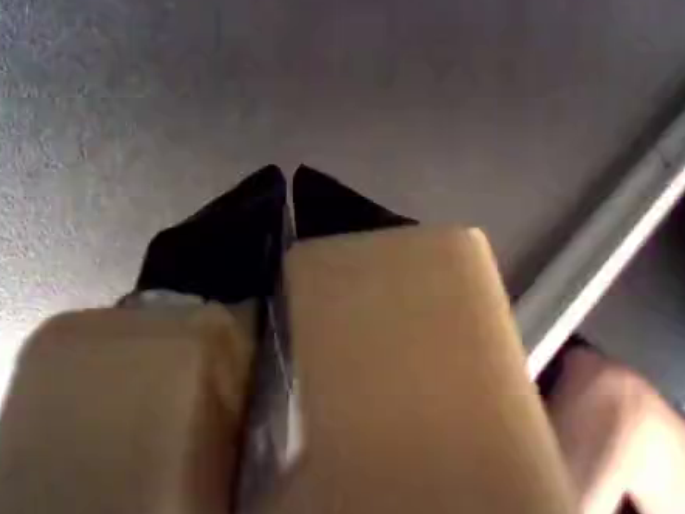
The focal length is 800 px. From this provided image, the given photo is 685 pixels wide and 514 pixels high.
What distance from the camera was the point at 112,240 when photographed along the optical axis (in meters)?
0.24

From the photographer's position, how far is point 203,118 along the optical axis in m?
0.24

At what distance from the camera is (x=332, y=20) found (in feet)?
0.80

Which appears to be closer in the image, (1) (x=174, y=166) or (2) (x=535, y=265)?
(1) (x=174, y=166)

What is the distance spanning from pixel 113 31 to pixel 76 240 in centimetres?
6.5

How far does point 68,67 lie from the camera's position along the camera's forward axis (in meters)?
0.20

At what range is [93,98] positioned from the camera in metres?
0.21

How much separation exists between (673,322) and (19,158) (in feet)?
2.82

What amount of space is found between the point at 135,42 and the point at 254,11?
3.6cm

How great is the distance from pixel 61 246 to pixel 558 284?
26.6 cm

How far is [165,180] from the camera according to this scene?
24.2cm

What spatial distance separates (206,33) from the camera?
0.22 meters

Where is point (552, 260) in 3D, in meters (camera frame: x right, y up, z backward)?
(0.113, -0.002, -0.425)

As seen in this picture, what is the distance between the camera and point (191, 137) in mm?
238

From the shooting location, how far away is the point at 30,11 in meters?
0.19

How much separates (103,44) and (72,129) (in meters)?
0.02

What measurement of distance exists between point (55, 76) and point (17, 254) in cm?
5.5

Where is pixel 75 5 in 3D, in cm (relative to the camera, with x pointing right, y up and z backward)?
(-6.4, 6.0, -19.3)

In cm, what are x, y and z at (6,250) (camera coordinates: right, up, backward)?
(-9.3, 0.2, -22.3)
